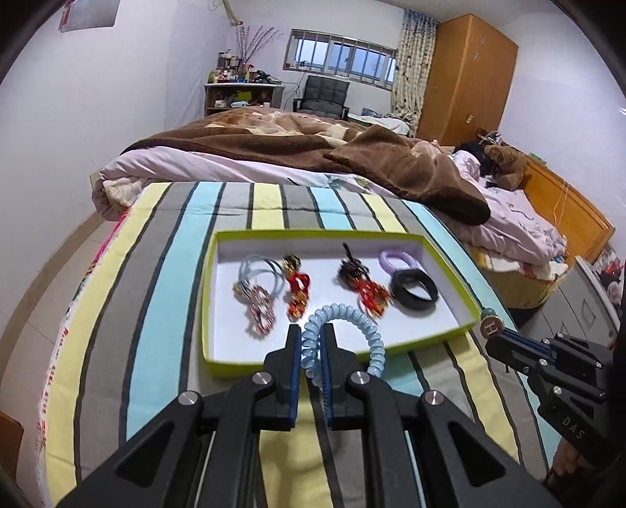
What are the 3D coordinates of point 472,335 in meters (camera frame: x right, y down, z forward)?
(0.201, 0.082, 0.238)

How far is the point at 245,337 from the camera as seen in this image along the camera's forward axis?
196mm

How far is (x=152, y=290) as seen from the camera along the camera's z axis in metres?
0.210

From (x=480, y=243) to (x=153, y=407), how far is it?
0.860 meters

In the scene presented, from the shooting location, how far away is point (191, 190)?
0.361 metres

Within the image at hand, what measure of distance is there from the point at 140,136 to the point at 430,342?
184.0 centimetres

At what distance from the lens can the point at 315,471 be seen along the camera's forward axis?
0.125 metres

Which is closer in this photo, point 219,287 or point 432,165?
point 219,287

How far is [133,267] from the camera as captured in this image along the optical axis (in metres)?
0.224

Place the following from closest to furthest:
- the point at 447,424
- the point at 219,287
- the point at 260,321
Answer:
1. the point at 447,424
2. the point at 260,321
3. the point at 219,287

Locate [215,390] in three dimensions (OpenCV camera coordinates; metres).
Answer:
(-0.071, 0.093, 0.158)

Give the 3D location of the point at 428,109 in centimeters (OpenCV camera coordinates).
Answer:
(117.5, -157.7, 176.4)

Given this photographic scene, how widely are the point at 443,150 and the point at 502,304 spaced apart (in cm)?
134.5

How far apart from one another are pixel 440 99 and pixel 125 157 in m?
2.350

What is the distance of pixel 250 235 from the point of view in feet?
0.844

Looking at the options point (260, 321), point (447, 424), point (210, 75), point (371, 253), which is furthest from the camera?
point (210, 75)

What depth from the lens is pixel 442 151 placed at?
116.6 cm

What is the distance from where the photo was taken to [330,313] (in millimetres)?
139

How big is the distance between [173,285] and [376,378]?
0.220m

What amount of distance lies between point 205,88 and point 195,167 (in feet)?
6.772

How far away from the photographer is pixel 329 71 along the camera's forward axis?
195.6 centimetres

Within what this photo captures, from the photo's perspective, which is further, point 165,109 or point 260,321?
point 165,109
